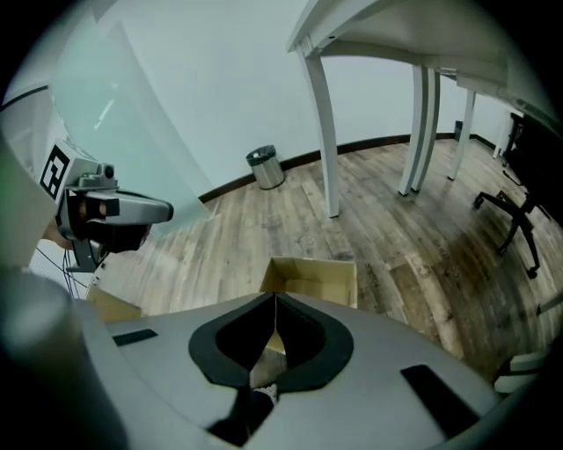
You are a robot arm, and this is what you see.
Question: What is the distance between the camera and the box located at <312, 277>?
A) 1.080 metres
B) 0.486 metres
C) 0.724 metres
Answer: B

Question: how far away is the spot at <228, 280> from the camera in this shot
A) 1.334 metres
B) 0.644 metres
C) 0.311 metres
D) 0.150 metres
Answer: B

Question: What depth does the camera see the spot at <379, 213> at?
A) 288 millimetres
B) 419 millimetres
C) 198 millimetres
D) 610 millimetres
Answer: D

